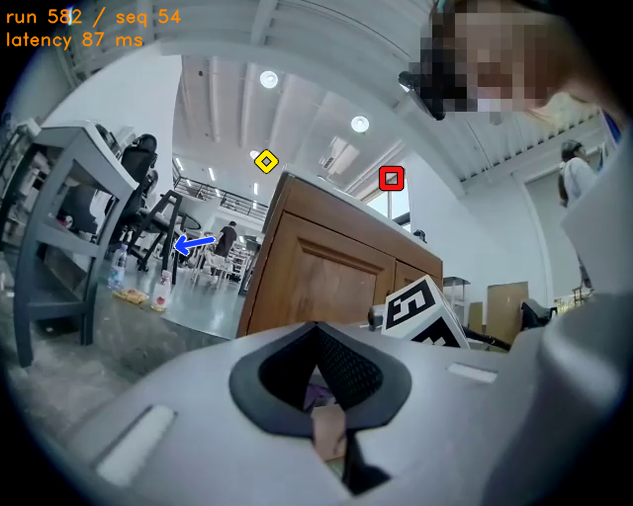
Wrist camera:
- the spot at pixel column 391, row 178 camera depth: 4.8 m
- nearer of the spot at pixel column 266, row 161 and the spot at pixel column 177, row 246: the spot at pixel column 177, row 246
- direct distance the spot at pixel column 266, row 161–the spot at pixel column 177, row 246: 6.8 m
